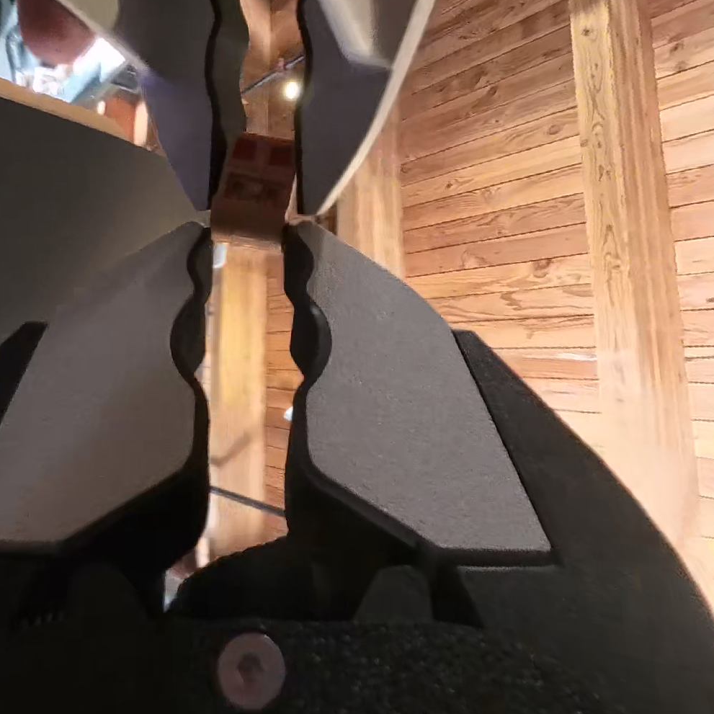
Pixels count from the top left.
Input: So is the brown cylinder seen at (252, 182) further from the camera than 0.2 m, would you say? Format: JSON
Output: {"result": false}
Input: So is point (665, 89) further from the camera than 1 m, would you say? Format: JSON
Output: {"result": true}
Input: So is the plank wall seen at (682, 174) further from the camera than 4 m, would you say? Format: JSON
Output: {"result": false}
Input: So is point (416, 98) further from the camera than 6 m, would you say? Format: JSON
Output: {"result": false}
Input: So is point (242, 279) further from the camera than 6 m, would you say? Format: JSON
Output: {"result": false}
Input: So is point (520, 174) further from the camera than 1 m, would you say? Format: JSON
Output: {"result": true}
